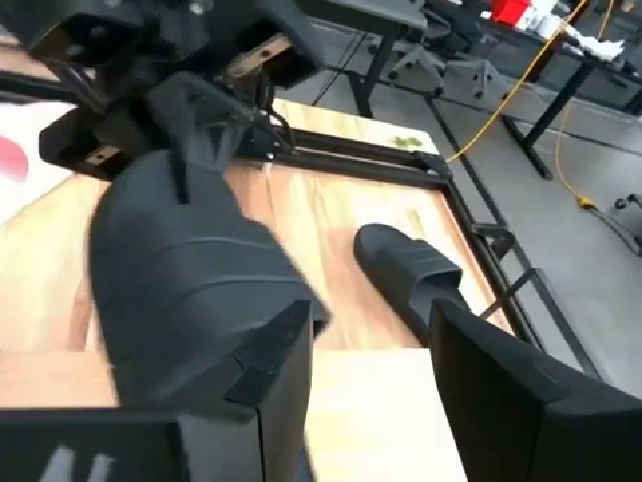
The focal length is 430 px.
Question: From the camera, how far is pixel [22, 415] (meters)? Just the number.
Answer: 0.035

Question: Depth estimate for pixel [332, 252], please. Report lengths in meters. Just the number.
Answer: 0.551

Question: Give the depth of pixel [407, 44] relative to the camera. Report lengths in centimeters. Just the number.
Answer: 350.4

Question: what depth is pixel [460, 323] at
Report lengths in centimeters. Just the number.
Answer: 8.8

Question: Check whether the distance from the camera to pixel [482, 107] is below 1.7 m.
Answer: no

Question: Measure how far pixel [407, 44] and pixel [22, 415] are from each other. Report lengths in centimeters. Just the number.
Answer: 389.3

